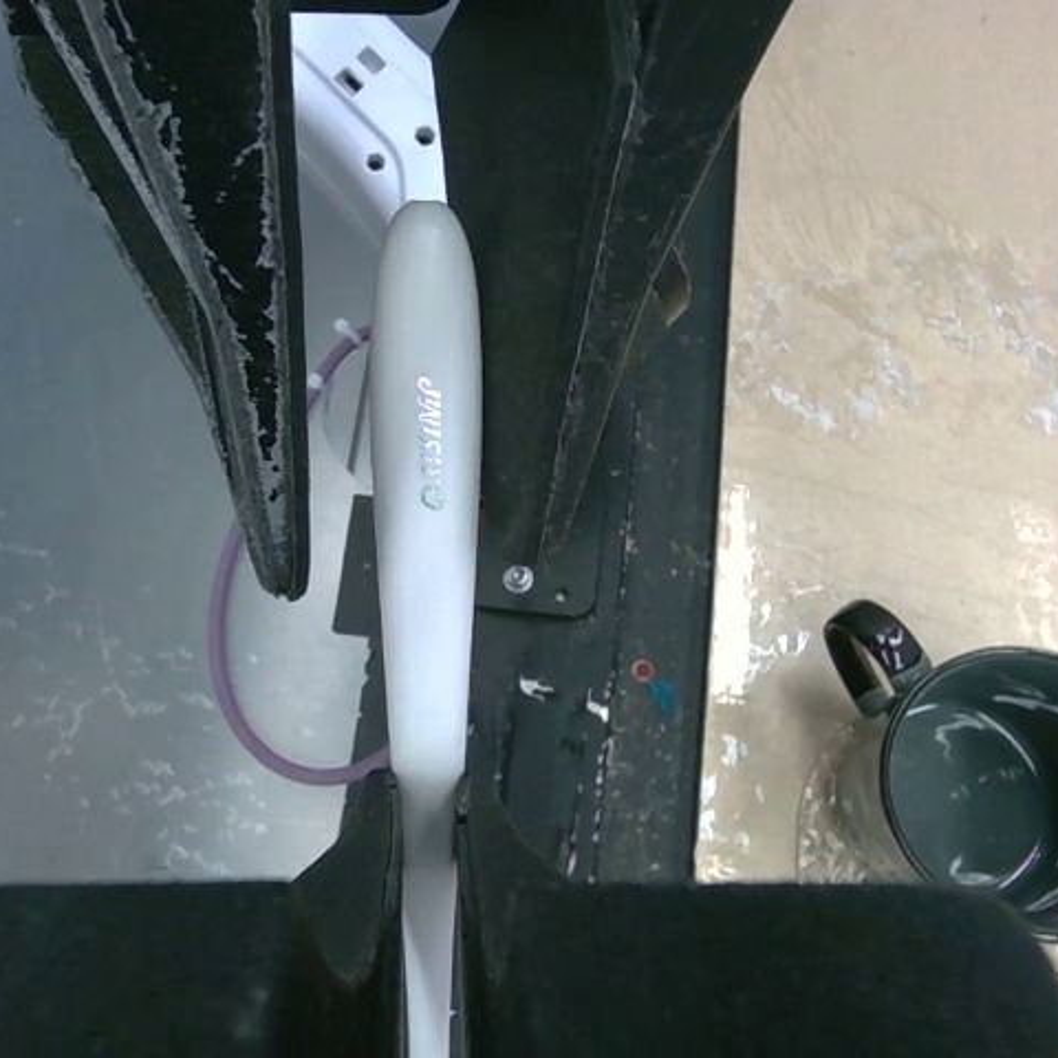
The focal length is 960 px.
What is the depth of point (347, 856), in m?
0.099
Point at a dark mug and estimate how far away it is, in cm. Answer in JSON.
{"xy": [1012, 787], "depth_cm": 36.6}
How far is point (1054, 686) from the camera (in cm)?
31.9
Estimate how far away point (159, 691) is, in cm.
44.0
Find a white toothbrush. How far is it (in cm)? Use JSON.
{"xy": [422, 358], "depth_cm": 12.6}
